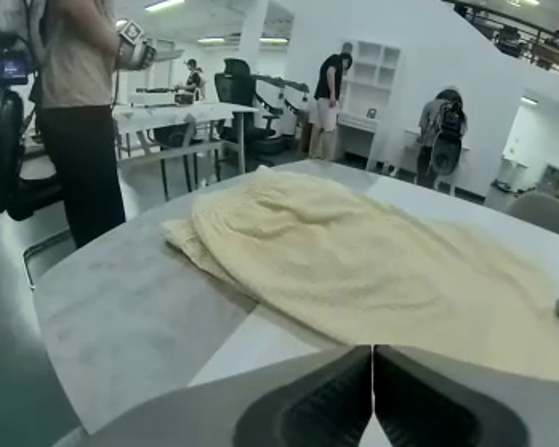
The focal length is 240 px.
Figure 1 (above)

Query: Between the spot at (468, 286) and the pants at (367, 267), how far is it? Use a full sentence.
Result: The vector from the pants at (367, 267) to the spot at (468, 286) has a length of 0.12 metres.
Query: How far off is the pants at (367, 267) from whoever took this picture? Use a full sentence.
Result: The estimated depth of the pants at (367, 267) from the camera is 0.23 metres.
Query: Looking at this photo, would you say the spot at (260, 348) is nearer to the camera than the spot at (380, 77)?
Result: yes
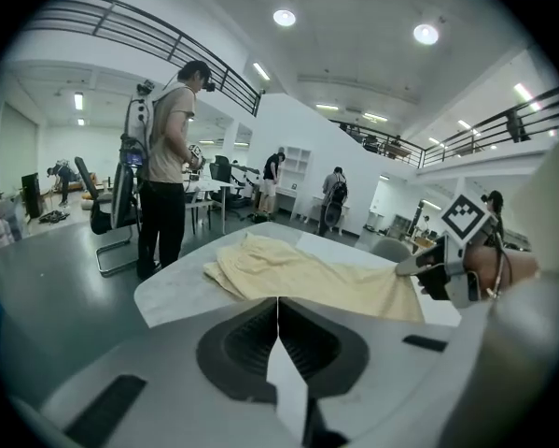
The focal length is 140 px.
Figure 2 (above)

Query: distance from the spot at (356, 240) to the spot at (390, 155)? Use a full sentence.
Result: Measured in 3D, the distance from the spot at (356, 240) to the spot at (390, 155) is 3.67 metres.
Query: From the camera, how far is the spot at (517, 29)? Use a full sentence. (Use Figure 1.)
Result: From the lens, the spot at (517, 29) is about 2.47 metres away.
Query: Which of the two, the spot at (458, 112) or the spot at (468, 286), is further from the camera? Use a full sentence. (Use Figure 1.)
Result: Out of the spot at (458, 112) and the spot at (468, 286), the one further from the camera is the spot at (458, 112).
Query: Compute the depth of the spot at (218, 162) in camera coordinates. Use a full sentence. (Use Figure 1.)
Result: The range from the camera to the spot at (218, 162) is 2.15 metres.
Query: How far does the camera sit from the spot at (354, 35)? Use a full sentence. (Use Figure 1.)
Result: The distance from the camera to the spot at (354, 35) is 3.10 metres.
